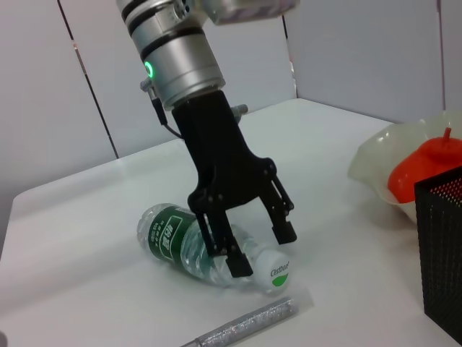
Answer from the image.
As far as I can tell, the pen holder at (438, 194) is two hundred sixty-seven millimetres from the camera.
Edge to edge, the cap at (271, 263) spans twenty-nine millimetres.
Measured in 3D, the distance from the pen holder at (438, 194) to the cap at (271, 263) is one hundred forty-five millimetres.
Seen from the camera, the cap at (271, 263) lies at a depth of three hundred sixty-one millimetres.
